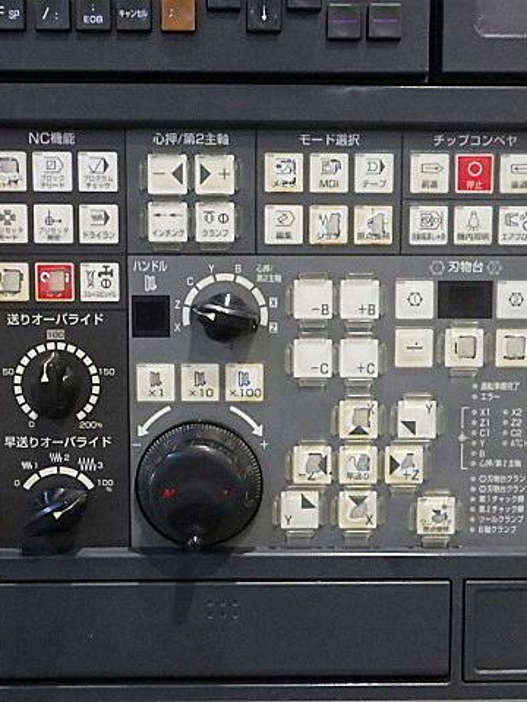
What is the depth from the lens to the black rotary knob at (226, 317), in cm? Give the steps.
Edges: (196, 316), (258, 316)
Real size across the line of sight ≈ 3.0 cm
Apparent size = 258 - 196 = 62 px
Focal length ≈ 760 px
Depth = focal length * real size / apparent size = 760 * 3.0 / 62 = 36.8 cm
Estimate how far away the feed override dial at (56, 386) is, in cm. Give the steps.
Edges: (12, 381), (100, 381)
Real size across the line of sight ≈ 4.3 cm
Apparent size = 100 - 12 = 88 px
Depth = focal length * real size / apparent size = 760 * 4.3 / 88 = 37.1 cm
